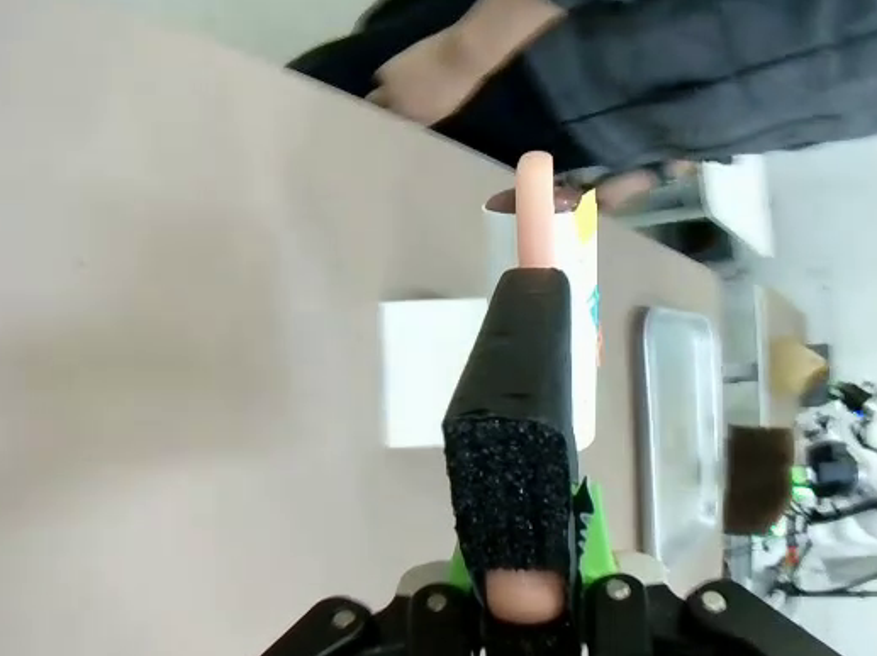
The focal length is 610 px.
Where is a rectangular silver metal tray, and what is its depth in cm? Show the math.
Location: (681, 389)
Edges: (681, 312), (681, 558)
Size in pixels = 558 - 312 = 246 px
True size ≈ 36.9 cm
Depth = focal length · true size / size in pixels = 610 · 36.9 / 246 = 91.5 cm
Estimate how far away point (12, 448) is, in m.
0.221
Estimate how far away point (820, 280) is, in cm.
386.5
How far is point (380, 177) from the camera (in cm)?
42.5
